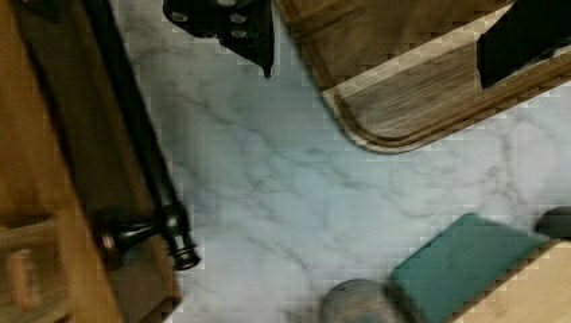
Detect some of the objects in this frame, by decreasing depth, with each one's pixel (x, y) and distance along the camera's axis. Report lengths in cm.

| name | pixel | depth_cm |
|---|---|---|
| wooden tray | [397, 76] | 40.6 |
| green box | [466, 259] | 34.5 |
| wooden drawer cabinet | [66, 150] | 32.1 |
| wooden tray | [32, 288] | 27.8 |
| wooden tray | [536, 290] | 26.8 |

